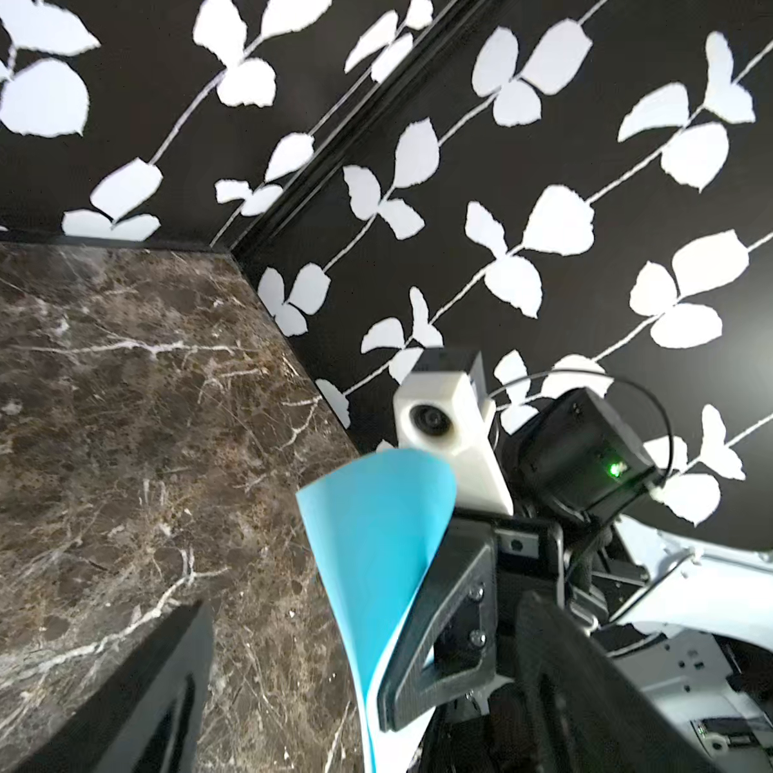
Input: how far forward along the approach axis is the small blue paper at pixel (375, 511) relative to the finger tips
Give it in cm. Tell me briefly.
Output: 6.1 cm forward.
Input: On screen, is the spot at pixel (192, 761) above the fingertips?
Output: No.
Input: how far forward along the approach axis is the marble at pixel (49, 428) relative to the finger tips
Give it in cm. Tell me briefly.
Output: 26.1 cm forward.
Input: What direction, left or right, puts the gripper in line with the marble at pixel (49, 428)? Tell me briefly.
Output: Left, that's it.
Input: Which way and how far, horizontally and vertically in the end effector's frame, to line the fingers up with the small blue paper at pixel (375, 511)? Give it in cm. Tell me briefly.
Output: You'd move 0.3 cm right and 2.8 cm down.
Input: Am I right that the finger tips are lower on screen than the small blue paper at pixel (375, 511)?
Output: Yes.
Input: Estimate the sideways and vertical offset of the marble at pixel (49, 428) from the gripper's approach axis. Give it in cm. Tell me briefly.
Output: Move 28.1 cm left and 12.5 cm down.
